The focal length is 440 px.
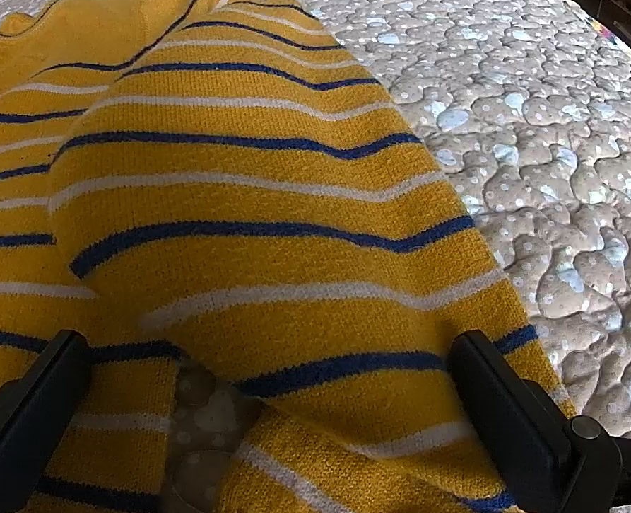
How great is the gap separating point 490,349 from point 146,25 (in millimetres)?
251

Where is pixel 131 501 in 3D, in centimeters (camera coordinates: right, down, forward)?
(-4.2, 6.1, 8.7)

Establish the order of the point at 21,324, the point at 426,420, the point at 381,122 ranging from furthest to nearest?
the point at 381,122 → the point at 21,324 → the point at 426,420

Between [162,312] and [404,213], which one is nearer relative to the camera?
[162,312]

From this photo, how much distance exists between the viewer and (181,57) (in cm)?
15.1

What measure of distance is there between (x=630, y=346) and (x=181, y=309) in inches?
5.64

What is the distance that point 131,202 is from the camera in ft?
0.374

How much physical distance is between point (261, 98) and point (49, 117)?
0.381ft

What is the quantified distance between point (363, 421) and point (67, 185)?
10.9 centimetres

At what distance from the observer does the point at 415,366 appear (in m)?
0.101

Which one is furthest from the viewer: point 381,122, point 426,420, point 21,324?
point 381,122

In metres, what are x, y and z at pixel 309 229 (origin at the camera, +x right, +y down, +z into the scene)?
(-0.002, -0.007, 0.117)

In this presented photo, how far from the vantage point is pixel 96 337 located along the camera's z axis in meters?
0.114

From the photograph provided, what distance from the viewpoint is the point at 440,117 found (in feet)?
0.613

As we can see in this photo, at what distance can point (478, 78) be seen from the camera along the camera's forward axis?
0.208 metres

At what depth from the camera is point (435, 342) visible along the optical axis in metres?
0.111

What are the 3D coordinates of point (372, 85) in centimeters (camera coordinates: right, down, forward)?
(2.6, -7.3, 17.7)

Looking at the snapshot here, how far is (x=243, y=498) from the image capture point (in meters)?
0.091

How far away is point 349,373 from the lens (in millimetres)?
96

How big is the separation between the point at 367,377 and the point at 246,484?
3.9 cm

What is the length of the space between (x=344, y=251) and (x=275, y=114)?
59 mm

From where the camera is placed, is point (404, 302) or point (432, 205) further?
point (432, 205)

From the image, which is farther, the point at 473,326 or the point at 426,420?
the point at 473,326
